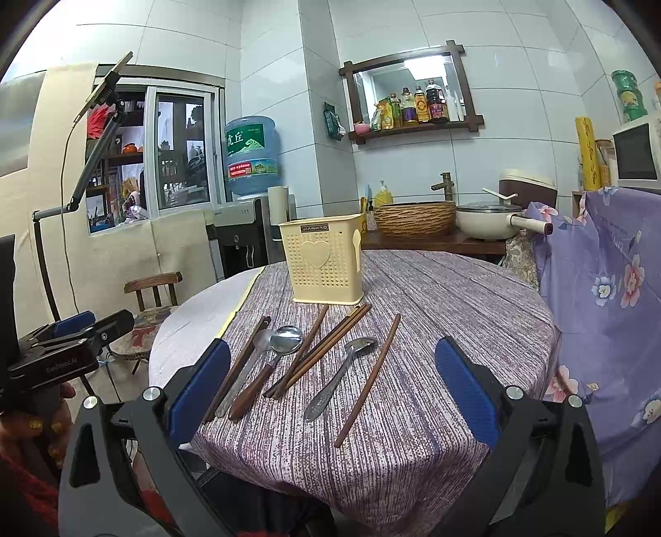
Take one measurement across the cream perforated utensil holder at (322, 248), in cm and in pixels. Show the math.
Physical size ≈ 13.5 cm
Opposite edges: (287, 265), (359, 259)
Size in the image = √((359 - 287)² + (265 - 259)²) = 72 px
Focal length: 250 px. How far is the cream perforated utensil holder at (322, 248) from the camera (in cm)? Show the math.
Distance = focal length · physical size / size in the image = 250 · 13.5 / 72 = 46.9 cm
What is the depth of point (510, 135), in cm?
93.7
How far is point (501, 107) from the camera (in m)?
0.904
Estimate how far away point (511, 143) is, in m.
0.947
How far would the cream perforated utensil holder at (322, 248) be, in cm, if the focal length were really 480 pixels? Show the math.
Distance = focal length · physical size / size in the image = 480 · 13.5 / 72 = 90.0 cm
